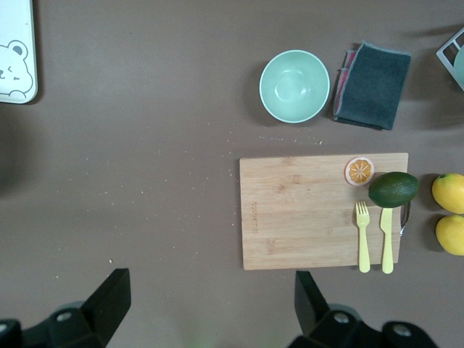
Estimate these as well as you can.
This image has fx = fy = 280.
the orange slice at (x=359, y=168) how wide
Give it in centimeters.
5.4cm
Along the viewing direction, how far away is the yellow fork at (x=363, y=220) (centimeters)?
The camera is 55.3cm from the yellow fork at (x=363, y=220).
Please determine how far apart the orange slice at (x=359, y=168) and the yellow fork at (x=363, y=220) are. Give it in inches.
That's roughly 4.1in.
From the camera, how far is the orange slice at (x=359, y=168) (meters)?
It's about 0.537m away.
